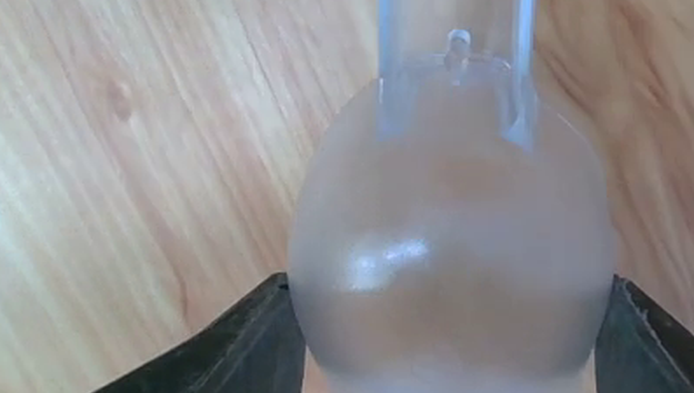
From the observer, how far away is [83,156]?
189 mm

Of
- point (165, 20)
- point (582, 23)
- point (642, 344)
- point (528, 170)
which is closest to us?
point (642, 344)

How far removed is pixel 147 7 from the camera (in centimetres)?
16.8

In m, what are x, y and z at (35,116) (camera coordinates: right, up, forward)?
(-0.072, 0.019, 0.187)

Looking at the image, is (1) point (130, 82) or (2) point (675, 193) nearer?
(2) point (675, 193)

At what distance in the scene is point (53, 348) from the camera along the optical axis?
8.62 inches

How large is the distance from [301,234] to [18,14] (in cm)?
9.1

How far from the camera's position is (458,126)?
12.3 cm

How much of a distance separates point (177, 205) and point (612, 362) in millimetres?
113

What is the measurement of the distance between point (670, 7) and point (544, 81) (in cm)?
2.8

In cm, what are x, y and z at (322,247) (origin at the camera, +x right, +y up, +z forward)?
(-0.4, -0.8, 12.6)

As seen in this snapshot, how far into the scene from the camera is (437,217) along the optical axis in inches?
4.55

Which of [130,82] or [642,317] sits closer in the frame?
[642,317]

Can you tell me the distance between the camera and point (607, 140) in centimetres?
15.3

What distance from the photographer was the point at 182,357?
106mm

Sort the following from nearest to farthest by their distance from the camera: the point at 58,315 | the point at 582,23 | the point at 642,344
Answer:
the point at 642,344 → the point at 582,23 → the point at 58,315

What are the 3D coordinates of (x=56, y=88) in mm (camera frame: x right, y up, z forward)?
(-66, 25, 182)

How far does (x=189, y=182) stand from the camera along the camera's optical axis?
184 millimetres

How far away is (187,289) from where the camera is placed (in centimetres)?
19.8

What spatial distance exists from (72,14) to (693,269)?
149mm

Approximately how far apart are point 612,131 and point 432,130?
50 millimetres

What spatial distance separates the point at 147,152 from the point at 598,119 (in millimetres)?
104

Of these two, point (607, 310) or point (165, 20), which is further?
point (165, 20)
